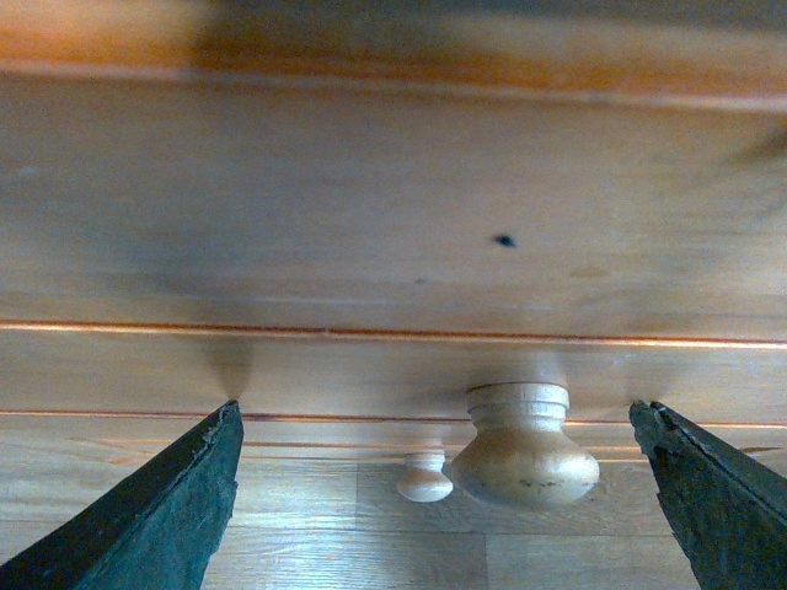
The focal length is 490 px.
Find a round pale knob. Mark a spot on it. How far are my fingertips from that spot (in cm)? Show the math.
Where the fingertips would meet: at (432, 410), depth ≈ 10.0 cm
Round pale knob: at (520, 461), depth ≈ 7.9 cm
Ahead = object depth - fingertip depth = 7.9 - 10.0 = -2.1 cm
Right of the fingertips ≈ 1.3 cm
Down from the fingertips ≈ 0.4 cm
Distance = sqrt(ahead^2 + right^2 + down^2) = sqrt((-2.1)^2 + 1.3^2 + 0.4^2) = 2.5 cm
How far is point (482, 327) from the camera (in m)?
0.066
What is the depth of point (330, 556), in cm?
38.5
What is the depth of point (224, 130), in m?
0.037
